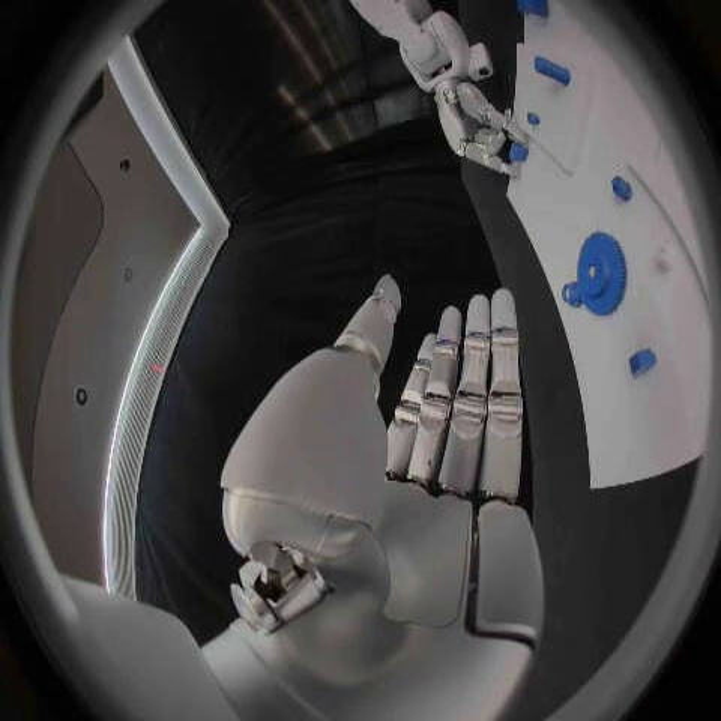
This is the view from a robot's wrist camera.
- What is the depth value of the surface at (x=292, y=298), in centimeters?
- 84.0 centimeters
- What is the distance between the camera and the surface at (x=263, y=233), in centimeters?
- 115.4 centimeters
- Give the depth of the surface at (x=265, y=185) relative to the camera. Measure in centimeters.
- 123.4 centimeters
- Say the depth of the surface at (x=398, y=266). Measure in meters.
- 0.768 meters
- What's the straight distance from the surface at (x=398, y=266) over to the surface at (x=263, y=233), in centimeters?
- 96.0 centimeters
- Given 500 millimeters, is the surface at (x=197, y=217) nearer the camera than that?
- no
